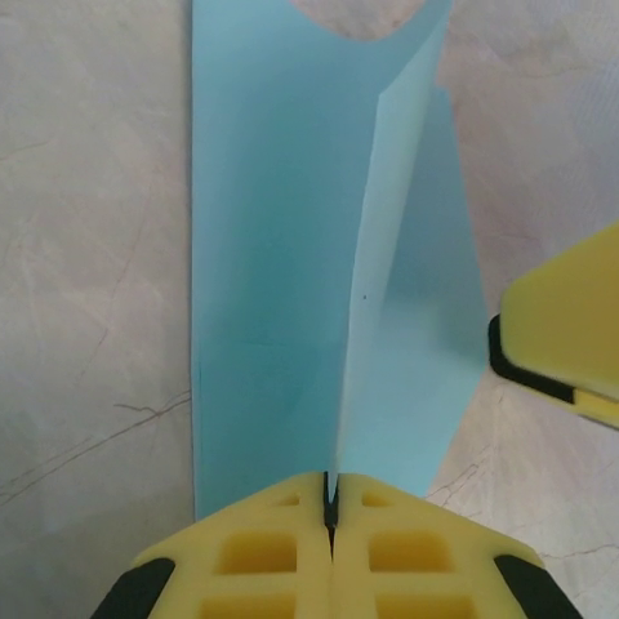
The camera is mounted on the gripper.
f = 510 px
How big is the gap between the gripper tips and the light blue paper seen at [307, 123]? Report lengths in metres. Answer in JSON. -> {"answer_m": 0.096}
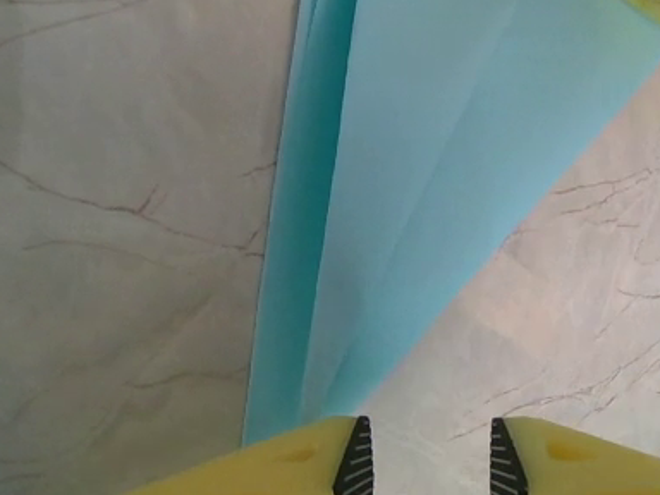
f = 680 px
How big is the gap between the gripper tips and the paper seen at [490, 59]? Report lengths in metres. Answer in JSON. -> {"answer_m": 0.063}
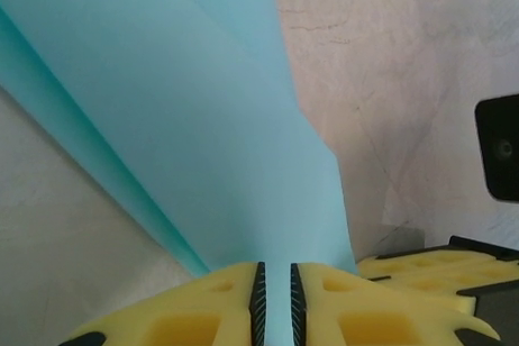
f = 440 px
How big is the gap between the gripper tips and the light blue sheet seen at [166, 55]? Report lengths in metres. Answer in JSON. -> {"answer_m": 0.054}
